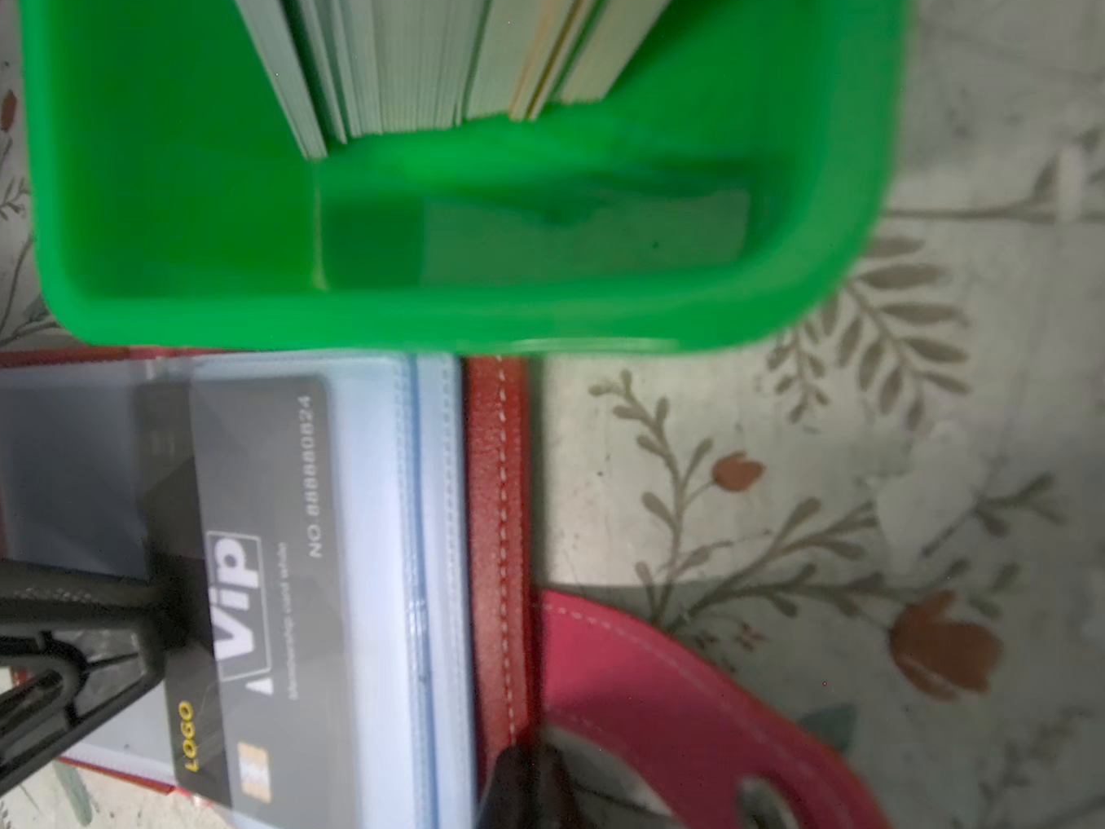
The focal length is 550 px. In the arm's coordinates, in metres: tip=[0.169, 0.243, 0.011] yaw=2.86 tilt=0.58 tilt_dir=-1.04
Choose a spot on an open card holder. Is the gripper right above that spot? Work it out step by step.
Open card holder: at (498, 496)
Spot straight below the gripper: (535, 768)
Gap right in the picture ≈ -0.003 m
Gap up in the picture ≈ 0.047 m
Picture right, in the arm's axes = (cos(yaw), sin(yaw)) = (cos(2.86), sin(2.86)) = (-0.961, 0.278)
Picture up, in the arm's axes = (-sin(yaw), cos(yaw)) = (-0.278, -0.961)
Move = gap right * picture right + gap up * picture up = -0.003 * (-0.961, 0.278) + 0.047 * (-0.278, -0.961) = (-0.010, -0.046) m
New position = tip + move = (0.169, 0.243) + (-0.010, -0.046) = (0.159, 0.197) m
Distance to move = sqrt((-0.010)^2 + (-0.046)^2) = 0.047 m
Lined up (within 0.02 m)? 0.047 >= 0.02, so no
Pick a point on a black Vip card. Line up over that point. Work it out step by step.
Black Vip card: at (261, 597)
Spot straight below the gripper: (535, 768)
Gap right in the picture ≈ -0.053 m
Gap up in the picture ≈ 0.026 m
Picture right, in the arm's axes = (cos(yaw), sin(yaw)) = (cos(2.86), sin(2.86)) = (-0.961, 0.278)
Picture up, in the arm's axes = (-sin(yaw), cos(yaw)) = (-0.278, -0.961)
Move = gap right * picture right + gap up * picture up = -0.053 * (-0.961, 0.278) + 0.026 * (-0.278, -0.961) = (0.044, -0.040) m
New position = tip + move = (0.169, 0.243) + (0.044, -0.040) = (0.213, 0.203) m
Distance to move = sqrt(0.044^2 + (-0.040)^2) = 0.059 m
Lined up to begin with (within 0.02 m)? 0.059 >= 0.02, so no
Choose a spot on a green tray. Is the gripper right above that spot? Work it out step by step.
Green tray: at (160, 200)
Spot straight below the gripper: (535, 768)
Gap right in the picture ≈ -0.043 m
Gap up in the picture ≈ 0.087 m
Picture right, in the arm's axes = (cos(yaw), sin(yaw)) = (cos(2.86), sin(2.86)) = (-0.961, 0.278)
Picture up, in the arm's axes = (-sin(yaw), cos(yaw)) = (-0.278, -0.961)
Move = gap right * picture right + gap up * picture up = -0.043 * (-0.961, 0.278) + 0.087 * (-0.278, -0.961) = (0.017, -0.096) m
New position = tip + move = (0.169, 0.243) + (0.017, -0.096) = (0.186, 0.147) m
Distance to move = sqrt(0.017^2 + (-0.096)^2) = 0.097 m
Lined up (within 0.02 m)? 0.097 >= 0.02, so no
